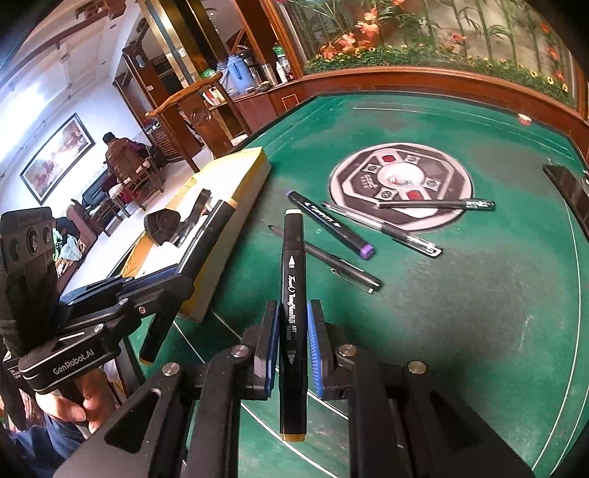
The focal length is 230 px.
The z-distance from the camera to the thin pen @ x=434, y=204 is 21 cm.
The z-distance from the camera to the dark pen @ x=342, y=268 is 20 cm.
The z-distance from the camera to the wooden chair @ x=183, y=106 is 89 cm.
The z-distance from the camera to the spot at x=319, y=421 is 13 cm.
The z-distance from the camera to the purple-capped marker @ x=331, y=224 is 23 cm.
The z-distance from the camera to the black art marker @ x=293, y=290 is 12 cm.
